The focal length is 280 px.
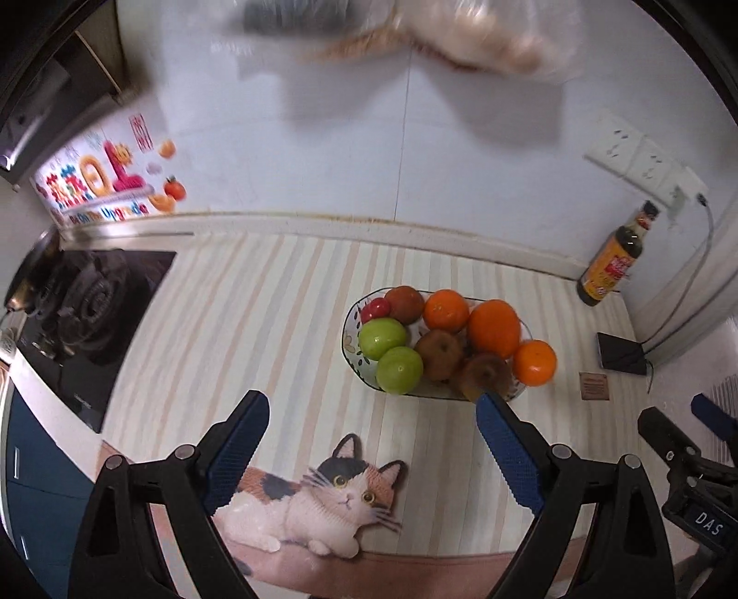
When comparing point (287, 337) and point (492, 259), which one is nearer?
point (287, 337)

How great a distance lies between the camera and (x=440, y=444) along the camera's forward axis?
12.56 inches

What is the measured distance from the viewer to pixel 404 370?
299mm

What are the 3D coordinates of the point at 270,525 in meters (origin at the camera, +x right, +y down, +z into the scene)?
(-0.122, 0.257, 0.256)

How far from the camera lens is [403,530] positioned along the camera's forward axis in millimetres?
261

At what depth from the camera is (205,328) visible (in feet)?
1.297

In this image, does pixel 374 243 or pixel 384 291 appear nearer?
pixel 384 291

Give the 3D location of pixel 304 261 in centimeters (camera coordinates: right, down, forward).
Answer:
(-11.4, -8.9, 46.9)

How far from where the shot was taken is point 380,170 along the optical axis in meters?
0.379

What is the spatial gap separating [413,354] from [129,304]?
21.27 inches

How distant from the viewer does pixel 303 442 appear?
0.317 meters

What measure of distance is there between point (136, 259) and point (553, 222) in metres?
0.850

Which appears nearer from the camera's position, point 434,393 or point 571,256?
point 434,393

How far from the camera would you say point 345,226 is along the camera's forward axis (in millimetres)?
470

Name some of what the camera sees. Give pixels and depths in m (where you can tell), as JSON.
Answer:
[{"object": "small red fruit", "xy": [376, 310], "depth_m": 0.356}, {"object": "black stove", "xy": [92, 303]}, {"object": "oval patterned plate", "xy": [351, 342], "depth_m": 0.368}, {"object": "small brown card", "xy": [593, 386], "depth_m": 0.353}, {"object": "black box", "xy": [620, 352]}, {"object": "dark sauce bottle", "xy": [611, 262], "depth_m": 0.351}]

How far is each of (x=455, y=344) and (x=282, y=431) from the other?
0.780ft

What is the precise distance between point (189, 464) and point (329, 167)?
41.7 centimetres

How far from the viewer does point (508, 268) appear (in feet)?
1.556
